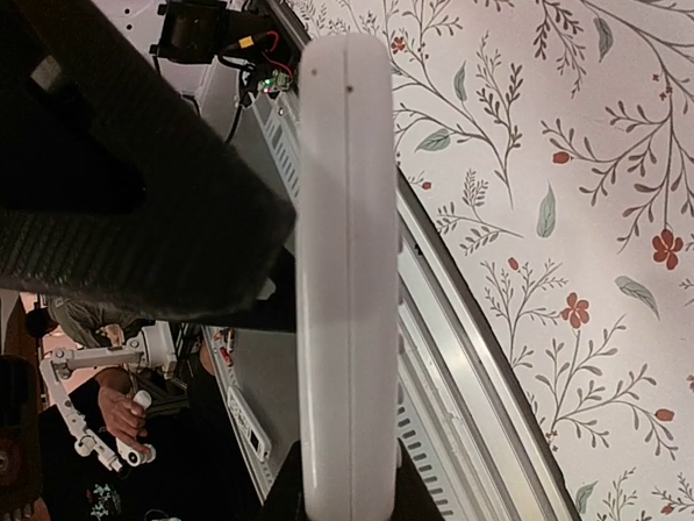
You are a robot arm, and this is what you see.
<question>What distance separates the spot at pixel <551, 444> from the camera? Roughly is fine.</question>
<answer>around 207 mm</answer>
<question>how far between the spot at pixel <288, 192> and the spot at pixel <556, 294>
Roughly is fine.</question>
<answer>around 306 mm</answer>
<question>Looking at this photo, what's the depth of the spot at pixel <663, 155>? Roughly is fine.</question>
<answer>around 149 mm</answer>
<question>I need to know which of the spot at pixel <288, 192> and the spot at pixel <635, 245> is farther from the camera.</question>
<answer>the spot at pixel <288, 192></answer>
<question>Relative to the camera, is the spot at pixel <556, 294> nearer than the spot at pixel <470, 279>? Return a boolean.</question>
<answer>true</answer>
